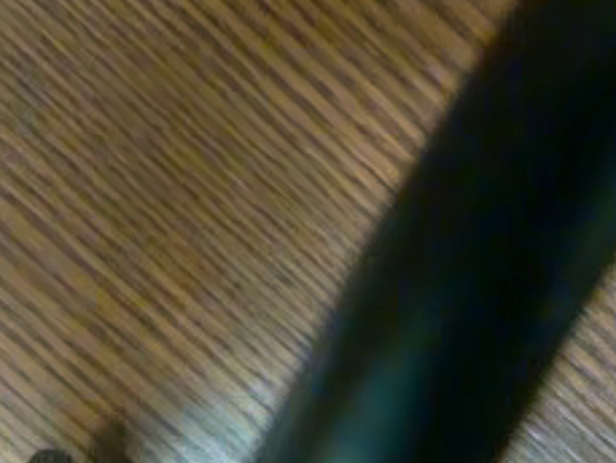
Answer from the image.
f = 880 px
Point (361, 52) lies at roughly 86 millimeters from the camera.
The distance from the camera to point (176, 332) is 94 millimeters.
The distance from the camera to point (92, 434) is 97 millimeters.
